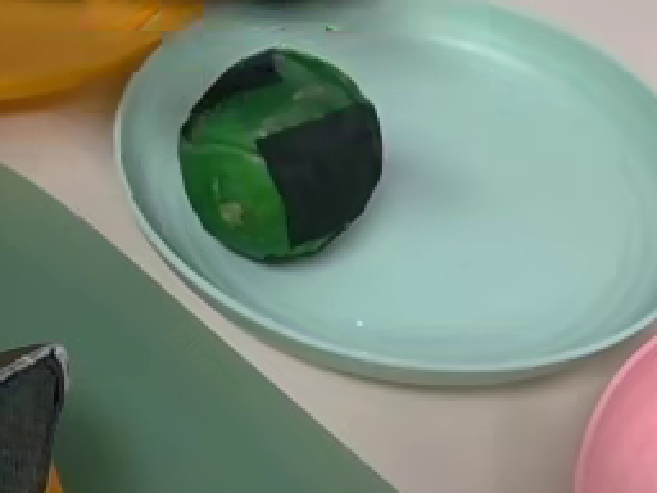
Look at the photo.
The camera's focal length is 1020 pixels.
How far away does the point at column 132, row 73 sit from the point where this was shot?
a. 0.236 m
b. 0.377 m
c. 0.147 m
b
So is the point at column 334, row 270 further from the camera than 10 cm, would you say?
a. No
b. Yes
b
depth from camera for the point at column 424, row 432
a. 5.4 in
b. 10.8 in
b
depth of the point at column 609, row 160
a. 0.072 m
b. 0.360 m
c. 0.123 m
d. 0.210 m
b
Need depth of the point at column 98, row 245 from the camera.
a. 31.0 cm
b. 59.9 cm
a
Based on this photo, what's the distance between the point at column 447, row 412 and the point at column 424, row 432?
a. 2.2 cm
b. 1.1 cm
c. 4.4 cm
b
